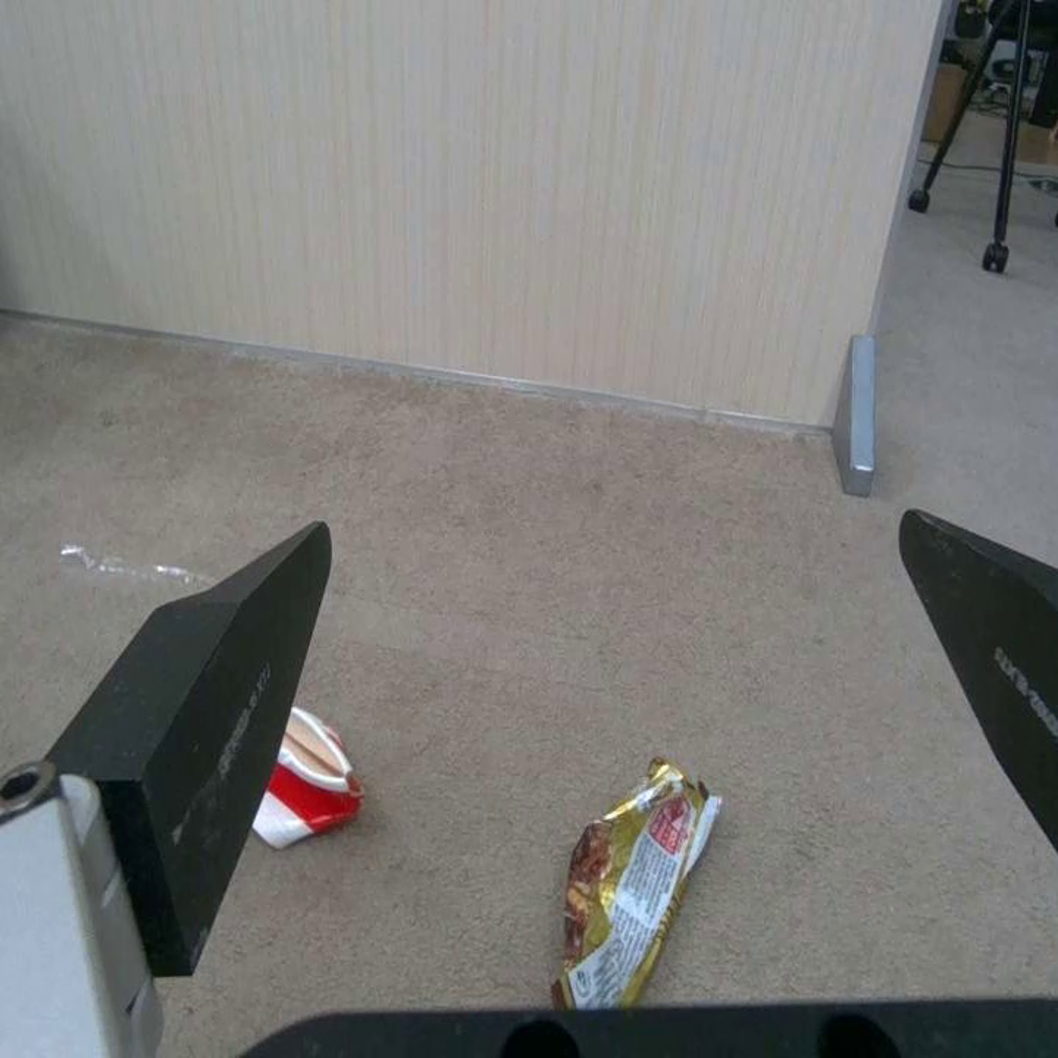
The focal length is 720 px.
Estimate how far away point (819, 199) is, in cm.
90.6
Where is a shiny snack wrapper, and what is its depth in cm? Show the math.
Position in the image: (635, 883)
Opposite edges: (568, 865), (677, 912)
Apparent span = √((677 - 568)² + (912 - 865)²) = 119 px
Actual span ≈ 7.6 cm
Depth = focal length × actual span / apparent span = 720 × 7.6 / 119 = 46.0 cm
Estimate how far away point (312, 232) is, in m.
0.988
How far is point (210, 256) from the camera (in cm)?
101.6
